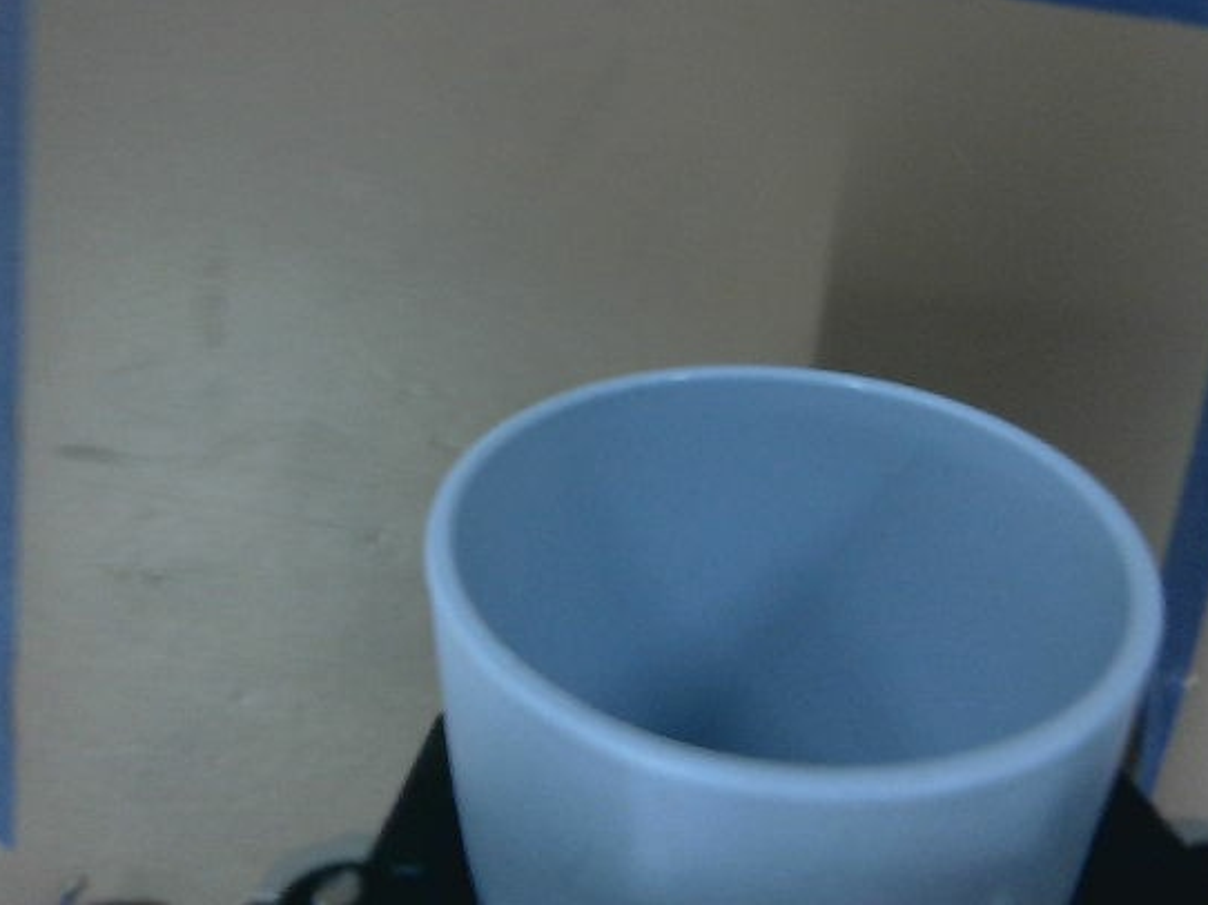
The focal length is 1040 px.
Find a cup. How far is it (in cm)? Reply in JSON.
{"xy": [792, 636], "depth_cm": 15.3}
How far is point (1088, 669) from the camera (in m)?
0.127
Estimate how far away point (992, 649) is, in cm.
13.5
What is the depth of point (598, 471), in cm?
14.5
